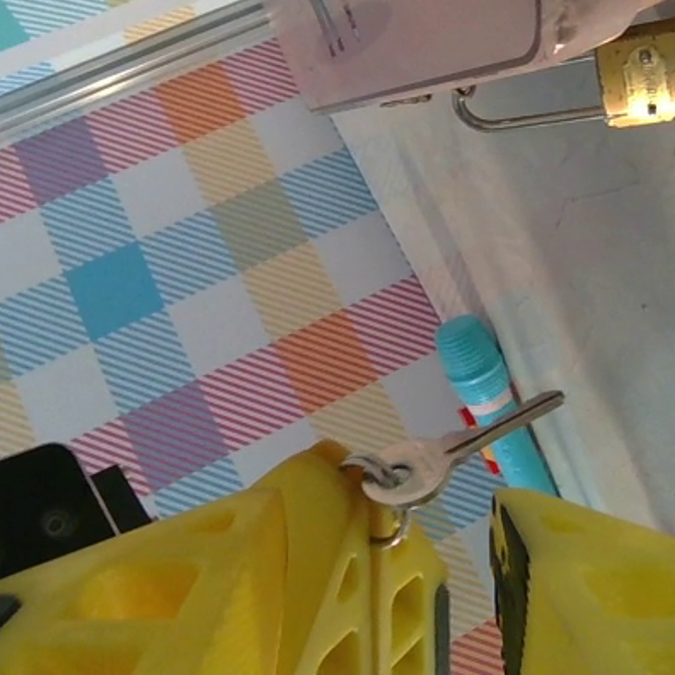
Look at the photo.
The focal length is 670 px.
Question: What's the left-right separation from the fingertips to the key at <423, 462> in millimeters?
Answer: right: 6

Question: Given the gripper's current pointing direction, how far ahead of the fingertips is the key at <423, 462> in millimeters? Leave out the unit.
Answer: 11

